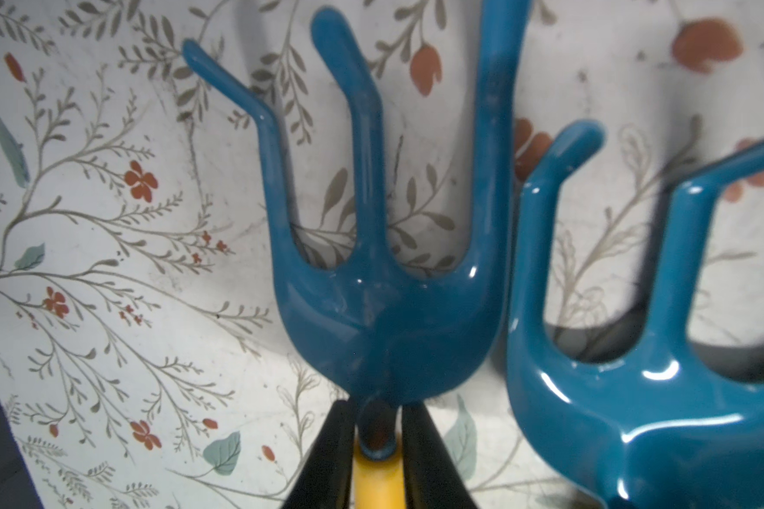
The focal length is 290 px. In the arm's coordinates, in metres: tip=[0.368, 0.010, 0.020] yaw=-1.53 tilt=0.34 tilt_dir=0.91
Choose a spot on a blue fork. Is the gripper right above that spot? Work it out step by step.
Blue fork: pixel (659, 434)
Where the gripper would land: (382, 390)
Offset right in the picture: about 0.077 m
Offset up in the picture: about 0.009 m, after correcting for the viewing angle (in raw pixels, the point is below the landing spot)
Picture right, in the arm's axes = (cos(yaw), sin(yaw)) = (cos(-1.53), sin(-1.53)) = (0.041, -0.999)
Picture up, in the arm's axes = (-sin(yaw), cos(yaw)) = (0.999, 0.041)
Move = offset right * picture right + offset up * picture up = 0.077 * (0.041, -0.999) + 0.009 * (0.999, 0.041) = (0.012, -0.077) m
New position = tip + move = (0.368, 0.010) + (0.012, -0.077) = (0.380, -0.067) m
Distance to move = sqrt(0.012^2 + (-0.077)^2) = 0.078 m
Lined up (within 0.02 m)? 0.078 >= 0.02, so no
